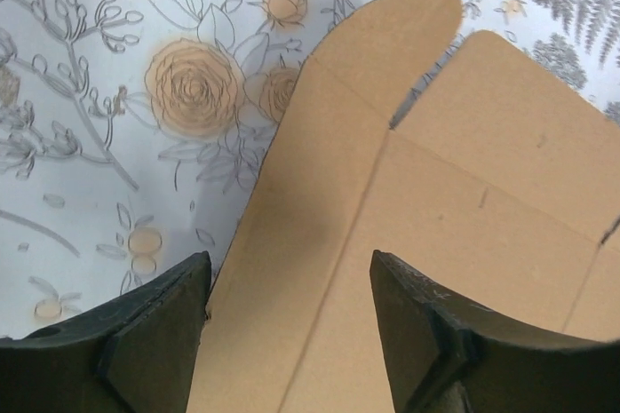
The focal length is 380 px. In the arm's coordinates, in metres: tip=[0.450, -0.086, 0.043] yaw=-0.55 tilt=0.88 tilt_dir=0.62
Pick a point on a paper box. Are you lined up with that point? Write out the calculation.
Paper box: pixel (488, 191)
Going straight down, the gripper lands at: (276, 252)
Gap right in the image ≈ 0.123 m
Gap up in the image ≈ 0.026 m
Image right, in the arm's axes = (cos(yaw), sin(yaw)) = (cos(-0.55), sin(-0.55)) = (0.853, -0.523)
Image up, in the arm's axes = (-sin(yaw), cos(yaw)) = (0.523, 0.853)
Move = gap right × image right + gap up × image up = 0.123 × (0.853, -0.523) + 0.026 × (0.523, 0.853) = (0.119, -0.042) m
New position = tip + move = (0.450, -0.086) + (0.119, -0.042) = (0.569, -0.128) m
Distance to move = √(0.119² + (-0.042)²) = 0.126 m
Lined up (within 0.02 m)? 0.126 ≥ 0.02, so no
